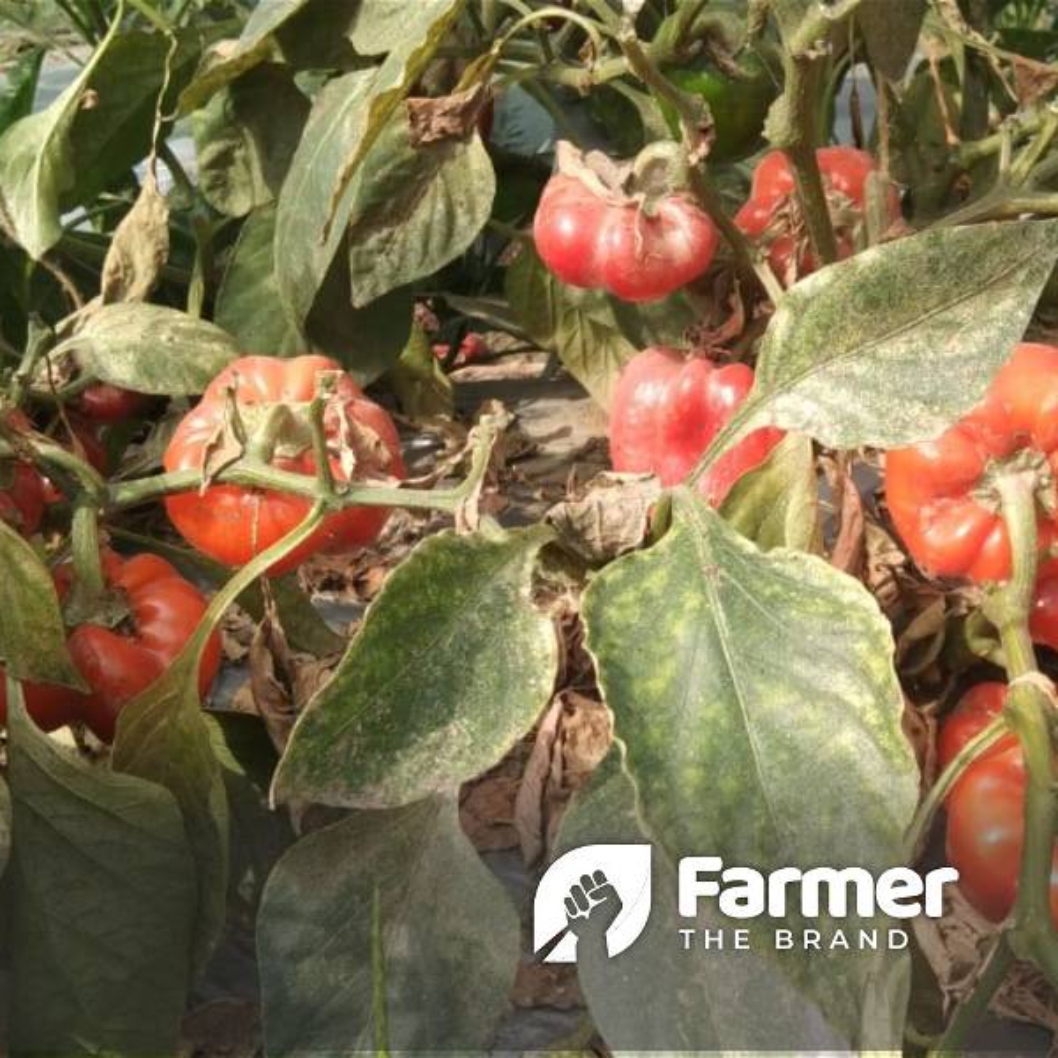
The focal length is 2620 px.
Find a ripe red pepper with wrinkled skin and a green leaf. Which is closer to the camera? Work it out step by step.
Ripe red pepper with wrinkled skin: pixel (92, 653), depth ≈ 71.0 cm
Green leaf: pixel (760, 723), depth ≈ 60.2 cm
Depths: 60.2 < 71.0
Answer: green leaf
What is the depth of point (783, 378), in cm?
65.7
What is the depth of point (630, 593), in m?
0.618
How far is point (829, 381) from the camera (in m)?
0.650
